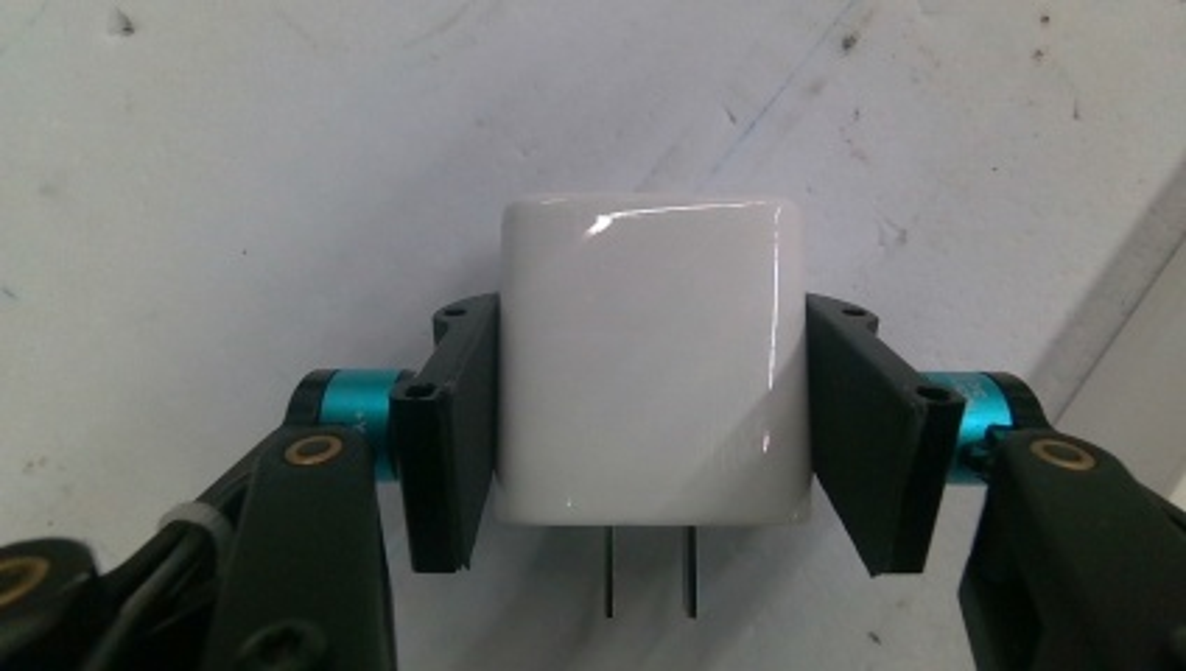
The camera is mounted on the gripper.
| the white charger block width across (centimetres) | 4 |
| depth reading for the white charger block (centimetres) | 8 |
